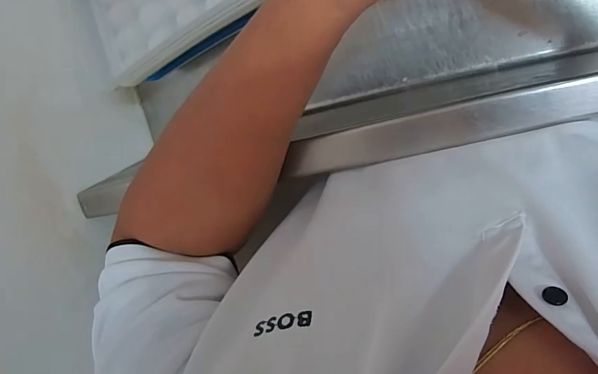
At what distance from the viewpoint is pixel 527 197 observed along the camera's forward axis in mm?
188

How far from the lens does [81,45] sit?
40.3 centimetres

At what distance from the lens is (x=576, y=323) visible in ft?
0.423

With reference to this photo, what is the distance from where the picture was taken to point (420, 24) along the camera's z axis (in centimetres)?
37.7

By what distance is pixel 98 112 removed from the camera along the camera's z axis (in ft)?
1.393

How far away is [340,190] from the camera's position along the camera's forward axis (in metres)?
0.284

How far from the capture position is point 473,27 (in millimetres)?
359

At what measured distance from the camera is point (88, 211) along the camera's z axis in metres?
0.423

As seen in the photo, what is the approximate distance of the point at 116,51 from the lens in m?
0.413
